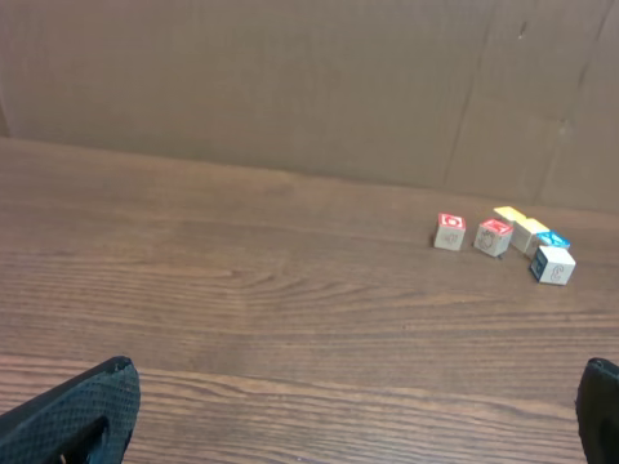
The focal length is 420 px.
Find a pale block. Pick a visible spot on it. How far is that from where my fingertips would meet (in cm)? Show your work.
Where the fingertips would meet: at (347, 381), depth ≈ 9.5 cm
Pale block: at (552, 263), depth ≈ 43.5 cm
Forward = object depth − fingertip depth = 43.5 − 9.5 = 34.0 cm
Right of the fingertips ≈ 21.0 cm
Down from the fingertips ≈ -0.2 cm
Total distance = √(forward² + right² + down²) = √(34.0² + 21.0² + (-0.2)²) = 40.0 cm
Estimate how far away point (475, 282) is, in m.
0.43
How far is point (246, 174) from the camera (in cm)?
58.6
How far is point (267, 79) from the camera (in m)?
0.56
